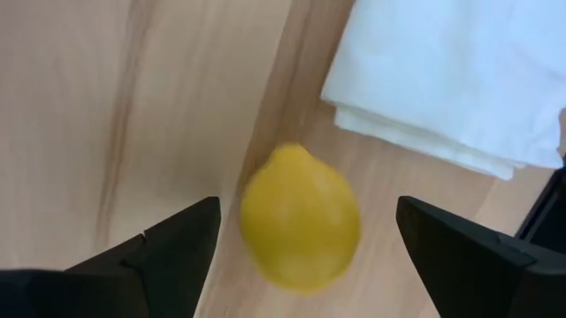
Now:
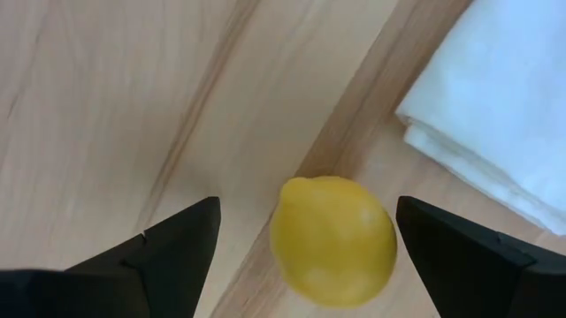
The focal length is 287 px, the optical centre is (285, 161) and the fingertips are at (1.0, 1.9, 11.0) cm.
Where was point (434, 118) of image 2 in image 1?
[358, 98]
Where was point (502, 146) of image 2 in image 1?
[432, 109]
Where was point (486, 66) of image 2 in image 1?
[397, 37]
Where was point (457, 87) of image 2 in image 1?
[373, 62]
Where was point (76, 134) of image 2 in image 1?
out of view
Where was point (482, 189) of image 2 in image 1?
[426, 153]
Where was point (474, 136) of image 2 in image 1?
[402, 106]
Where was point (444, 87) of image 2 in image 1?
[359, 66]
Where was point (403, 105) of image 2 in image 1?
[326, 91]
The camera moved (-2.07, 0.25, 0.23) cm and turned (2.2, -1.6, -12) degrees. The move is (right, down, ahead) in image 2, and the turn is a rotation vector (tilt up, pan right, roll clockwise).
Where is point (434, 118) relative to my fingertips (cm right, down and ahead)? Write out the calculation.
Same point in image 1: (358, 98)
Lens distortion: small
Corrected for the turn = (358, 98) rotated by (-2.2, 1.6, 12) degrees = (376, 126)
Shift in x = 376 - 434 = -58 px
Pixels from centre = 376 - 285 = 91 px
Depth = (focal length * move right - pixels from centre * move ahead) / shift = (287 * (-2.07) - 91 * 0.23) / (-58) = (-594.09 - 20.93) / (-58) = -615.02 / (-58) = 10.6 cm
Right of the camera = (x - centre x) * depth / focal length = (434 - 285) * 10.6 / 287 = 5.5 cm
Down from the camera = (y - centre y) * depth / focal length = (118 - 161) * 10.6 / 287 = -1.6 cm
From the fingertips = (right, down, depth) - fingertips = (5.5, -1.6, 10.6) - (1.0, 1.9, 11.0) = (4.5, -3.5, -0.4) cm
Is that point where the fingertips would close? no
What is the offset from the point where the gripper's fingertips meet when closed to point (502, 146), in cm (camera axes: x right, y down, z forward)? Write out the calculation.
Same point in image 1: (432, 109)
Lens distortion: small
Corrected for the turn = (432, 109) rotated by (-2.2, 1.6, 12) degrees = (448, 152)
Shift in x = 448 - 502 = -54 px
Pixels from centre = 448 - 285 = 163 px
Depth = (focal length * move right - pixels from centre * move ahead) / shift = (287 * (-2.07) - 163 * 0.23) / (-54) = (-594.09 - 37.49) / (-54) = -631.58 / (-54) = 11.7 cm
Right of the camera ~ 9.0 cm
Down from the camera ~ -0.6 cm
From the fingertips = (right, down, depth) - fingertips = (9.0, -0.6, 11.7) - (1.0, 1.9, 11.0) = (8.0, -2.5, 0.7) cm
Is that point where the fingertips would close? no
